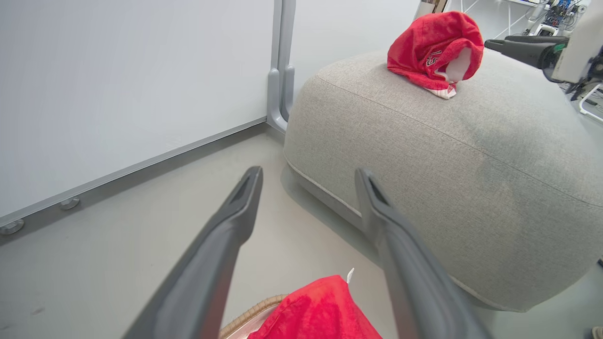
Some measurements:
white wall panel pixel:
x=118, y=94
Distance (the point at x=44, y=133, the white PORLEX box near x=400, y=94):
No white PORLEX box visible
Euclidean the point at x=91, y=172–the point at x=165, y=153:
151 millimetres
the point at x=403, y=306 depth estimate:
61 millimetres
